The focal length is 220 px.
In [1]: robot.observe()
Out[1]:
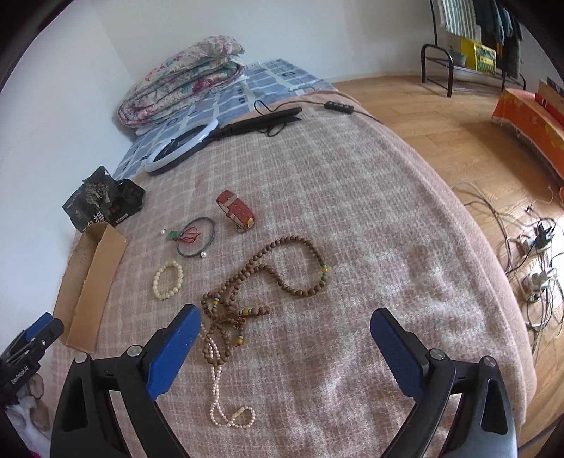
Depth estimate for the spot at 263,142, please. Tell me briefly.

Looks like 0.403 m.

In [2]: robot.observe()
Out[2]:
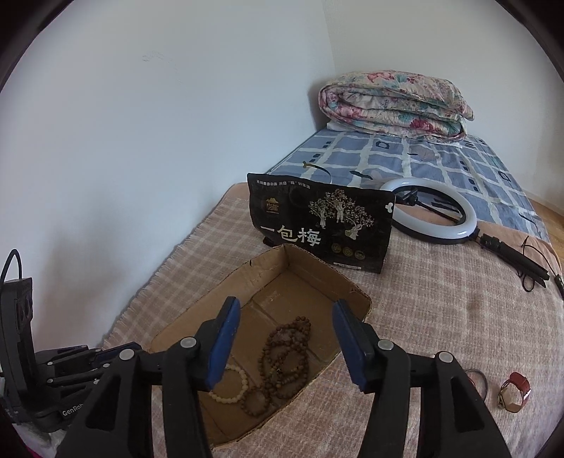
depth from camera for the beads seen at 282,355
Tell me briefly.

0.252 m or so.

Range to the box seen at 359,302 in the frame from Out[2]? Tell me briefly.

Approximately 0.253 m.

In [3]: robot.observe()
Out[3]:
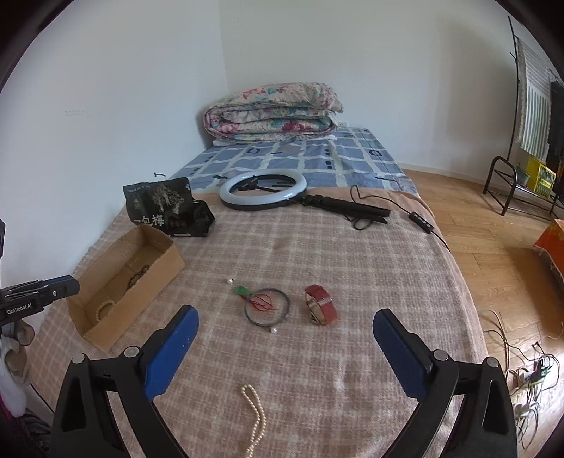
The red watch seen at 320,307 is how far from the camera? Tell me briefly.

That's 0.265 m.

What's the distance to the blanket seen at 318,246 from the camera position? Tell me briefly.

It's about 0.422 m away.

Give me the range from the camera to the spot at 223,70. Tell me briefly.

1.152 m.

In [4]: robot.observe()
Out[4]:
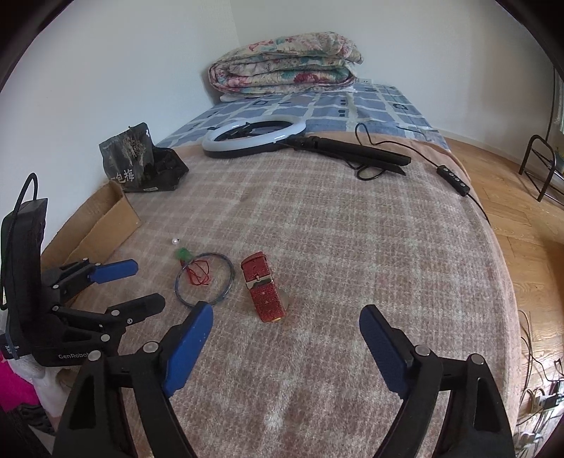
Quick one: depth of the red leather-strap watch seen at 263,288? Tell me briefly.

Its depth is about 0.153 m.

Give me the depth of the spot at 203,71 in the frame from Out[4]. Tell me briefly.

About 0.824 m.

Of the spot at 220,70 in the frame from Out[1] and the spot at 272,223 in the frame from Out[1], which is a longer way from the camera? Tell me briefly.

Probably the spot at 220,70 in the frame from Out[1].

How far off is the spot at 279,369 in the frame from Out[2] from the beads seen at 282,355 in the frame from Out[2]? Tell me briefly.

Around 0.020 m.

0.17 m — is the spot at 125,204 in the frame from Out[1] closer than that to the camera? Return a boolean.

False

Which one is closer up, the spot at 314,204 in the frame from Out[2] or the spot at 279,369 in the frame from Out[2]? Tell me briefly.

The spot at 279,369 in the frame from Out[2].

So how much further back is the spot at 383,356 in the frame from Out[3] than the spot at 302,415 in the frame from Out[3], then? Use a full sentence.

The spot at 383,356 in the frame from Out[3] sits 0.044 m further back.

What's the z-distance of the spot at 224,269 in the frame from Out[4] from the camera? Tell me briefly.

Somewhere near 0.230 m.

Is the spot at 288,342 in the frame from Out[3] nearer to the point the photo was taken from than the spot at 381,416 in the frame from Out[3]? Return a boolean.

False

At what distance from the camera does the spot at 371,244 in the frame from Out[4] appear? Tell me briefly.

Looks like 0.221 m.

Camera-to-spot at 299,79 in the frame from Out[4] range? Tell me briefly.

I'd say 0.797 m.

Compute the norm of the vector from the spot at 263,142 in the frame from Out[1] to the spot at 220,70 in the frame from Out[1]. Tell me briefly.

Straight line: 0.839 m.

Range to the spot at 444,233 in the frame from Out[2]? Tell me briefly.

I'd say 0.325 m.

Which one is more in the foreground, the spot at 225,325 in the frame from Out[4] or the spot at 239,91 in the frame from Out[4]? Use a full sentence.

The spot at 225,325 in the frame from Out[4] is in front.

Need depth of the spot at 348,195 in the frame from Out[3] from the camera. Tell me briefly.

Approximately 0.551 m.

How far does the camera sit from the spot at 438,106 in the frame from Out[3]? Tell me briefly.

About 1.066 m.

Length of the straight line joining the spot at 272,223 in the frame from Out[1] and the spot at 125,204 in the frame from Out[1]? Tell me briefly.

That's roughly 0.366 m.

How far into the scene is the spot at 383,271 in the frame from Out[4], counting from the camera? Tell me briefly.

0.198 m.

